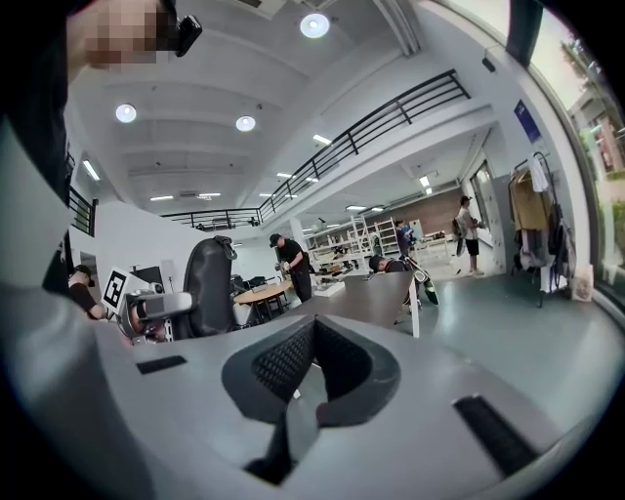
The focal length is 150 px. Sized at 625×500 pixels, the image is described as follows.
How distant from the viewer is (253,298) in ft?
6.672

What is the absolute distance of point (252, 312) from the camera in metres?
2.660

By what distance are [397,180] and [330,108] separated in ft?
8.949

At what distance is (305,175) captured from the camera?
181.01 inches

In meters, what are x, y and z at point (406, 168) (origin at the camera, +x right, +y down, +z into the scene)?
(2.121, -1.784, 2.855)

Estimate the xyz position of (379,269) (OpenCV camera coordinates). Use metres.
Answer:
(0.858, 0.308, 1.853)

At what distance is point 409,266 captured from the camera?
1697 millimetres

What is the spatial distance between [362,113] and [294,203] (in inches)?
116.21

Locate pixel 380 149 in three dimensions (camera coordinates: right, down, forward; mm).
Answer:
(1213, -1772, 2317)

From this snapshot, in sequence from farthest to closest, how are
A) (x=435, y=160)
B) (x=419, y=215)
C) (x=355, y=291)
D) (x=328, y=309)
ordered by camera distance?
1. (x=419, y=215)
2. (x=435, y=160)
3. (x=355, y=291)
4. (x=328, y=309)

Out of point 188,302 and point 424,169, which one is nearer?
point 188,302

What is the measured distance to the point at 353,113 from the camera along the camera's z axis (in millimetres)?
2777

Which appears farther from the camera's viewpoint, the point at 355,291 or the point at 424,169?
the point at 424,169

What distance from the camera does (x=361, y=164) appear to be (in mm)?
2682

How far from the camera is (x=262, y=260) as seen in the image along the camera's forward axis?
21.771 ft

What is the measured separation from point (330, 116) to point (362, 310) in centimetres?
455.6

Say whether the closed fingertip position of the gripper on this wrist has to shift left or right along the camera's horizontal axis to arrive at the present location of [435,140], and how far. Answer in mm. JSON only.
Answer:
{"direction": "right", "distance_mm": 1960}

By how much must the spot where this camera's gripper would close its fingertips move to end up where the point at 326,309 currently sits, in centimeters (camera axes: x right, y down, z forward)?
(9.4, 40.3, 90.6)

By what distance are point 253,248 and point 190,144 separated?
15.793ft

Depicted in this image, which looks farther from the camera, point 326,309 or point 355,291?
point 355,291

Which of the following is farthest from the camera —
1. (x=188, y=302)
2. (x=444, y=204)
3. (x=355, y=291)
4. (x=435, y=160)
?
(x=444, y=204)

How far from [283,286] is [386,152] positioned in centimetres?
299.6

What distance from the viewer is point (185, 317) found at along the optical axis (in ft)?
0.480

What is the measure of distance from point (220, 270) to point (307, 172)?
468.7cm

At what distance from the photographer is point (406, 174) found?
3.302m

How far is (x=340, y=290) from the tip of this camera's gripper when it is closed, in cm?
130.6

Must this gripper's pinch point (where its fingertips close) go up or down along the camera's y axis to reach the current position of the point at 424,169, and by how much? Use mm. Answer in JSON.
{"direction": "up", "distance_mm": 2153}
